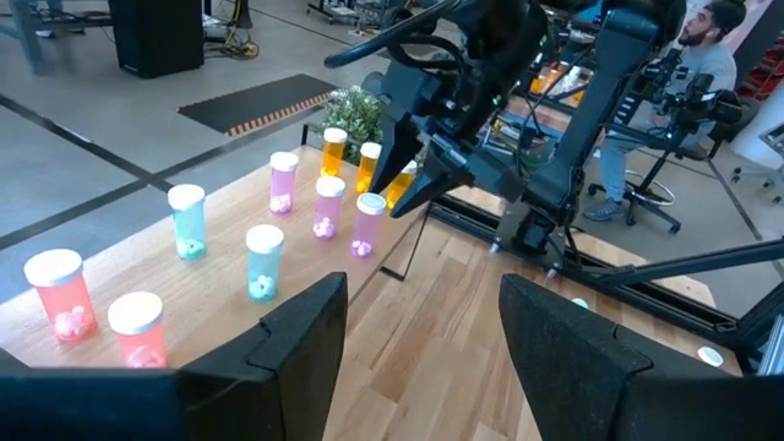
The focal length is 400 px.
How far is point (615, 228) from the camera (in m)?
2.706
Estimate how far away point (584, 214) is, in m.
2.764
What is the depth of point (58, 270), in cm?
23.1
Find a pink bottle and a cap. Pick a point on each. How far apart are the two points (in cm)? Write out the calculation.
Pink bottle: at (53, 267), depth ~ 23.1 cm
Cap: at (137, 308), depth ~ 22.4 cm
Difference across the image ~ 5.9 cm
Depth difference = 23.1 - 22.4 = 0.7 cm
Distance = sqrt(difference across the image**2 + depth difference**2) = sqrt(5.9**2 + 0.7**2) = 5.9 cm
